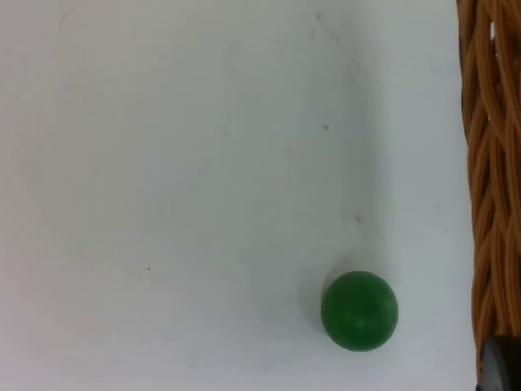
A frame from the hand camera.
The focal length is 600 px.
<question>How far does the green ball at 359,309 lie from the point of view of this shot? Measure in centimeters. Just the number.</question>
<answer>32.2</answer>
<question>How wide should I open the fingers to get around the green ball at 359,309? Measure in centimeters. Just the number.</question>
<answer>4.3</answer>
